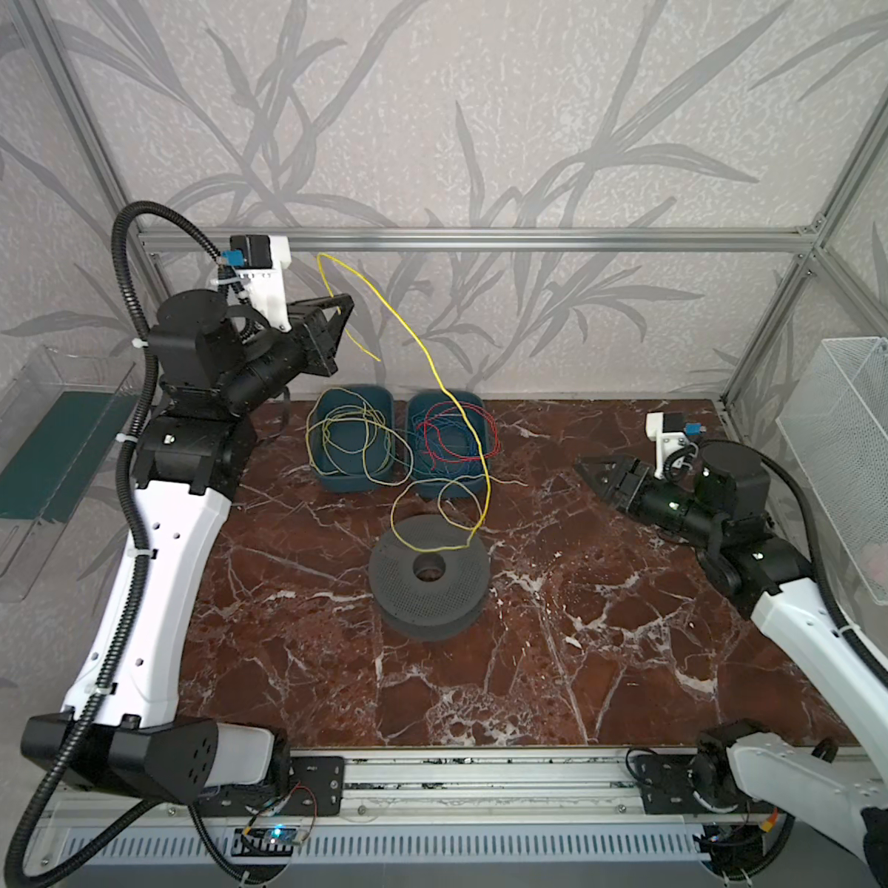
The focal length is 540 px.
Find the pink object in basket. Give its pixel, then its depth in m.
(885, 570), 0.737 m
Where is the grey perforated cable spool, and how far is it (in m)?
(429, 573), 0.959 m
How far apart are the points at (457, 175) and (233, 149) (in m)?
0.360
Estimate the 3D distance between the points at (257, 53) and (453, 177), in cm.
32.9
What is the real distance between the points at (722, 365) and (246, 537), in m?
1.076
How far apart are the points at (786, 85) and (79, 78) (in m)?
1.034
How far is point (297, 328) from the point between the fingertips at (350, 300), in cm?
10.7
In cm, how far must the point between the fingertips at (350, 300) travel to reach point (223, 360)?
19.7
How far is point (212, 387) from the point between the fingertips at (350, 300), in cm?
21.4
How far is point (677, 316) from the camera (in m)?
1.122
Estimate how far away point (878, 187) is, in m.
0.859
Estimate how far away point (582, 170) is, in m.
0.902
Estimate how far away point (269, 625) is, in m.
0.905
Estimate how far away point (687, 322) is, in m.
1.146
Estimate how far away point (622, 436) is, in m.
1.178
